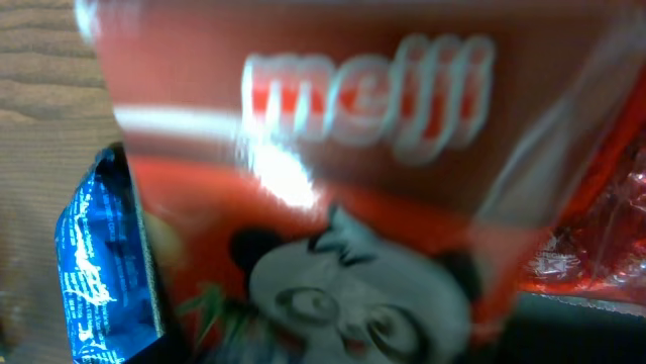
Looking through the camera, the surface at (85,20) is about 16.3 centimeters away.
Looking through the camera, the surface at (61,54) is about 17.1 centimeters away.
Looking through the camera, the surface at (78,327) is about 14.8 centimeters away.
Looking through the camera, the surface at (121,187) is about 14.3 centimeters away.
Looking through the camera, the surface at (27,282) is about 21.7 centimeters away.
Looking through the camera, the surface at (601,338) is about 12.8 centimeters away.
